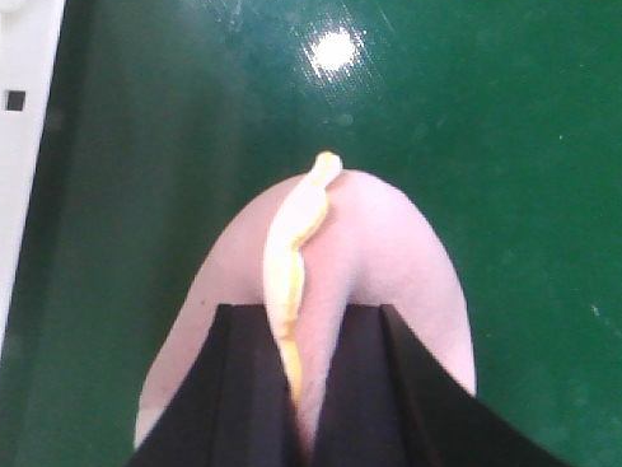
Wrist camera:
Say the depth of the spot at (x=552, y=210).
A) 4.7 inches
B) 7.7 inches
C) 2.9 inches
D) 1.8 inches
Answer: B
Depth estimate for the spot at (x=332, y=364), please.
A) 3.7 inches
B) 7.5 inches
Answer: A
For this image, determine the depth of the spot at (x=274, y=276).
A) 8.0 inches
B) 4.0 inches
Answer: B
If I drew a straight line from the spot at (x=332, y=364) to the spot at (x=434, y=386), how long would it be?
A) 0.6 inches
B) 1.3 inches
Answer: A
Depth of the spot at (x=416, y=24) from the viewer?
A) 36.5 inches
B) 78.2 inches
C) 17.1 inches
D) 8.0 inches
Answer: D
Which is the more faraway one, the spot at (x=219, y=289) or the spot at (x=434, y=386)?
A) the spot at (x=434, y=386)
B) the spot at (x=219, y=289)
Answer: B
In this picture, how far from the camera is the spot at (x=597, y=286)?
A) 12.4 inches
B) 4.5 inches
C) 7.5 inches
Answer: C
Can you measure the spot at (x=416, y=24) to the spot at (x=597, y=286)?
A) 2.3 inches
B) 1.4 inches
C) 3.9 inches
Answer: C
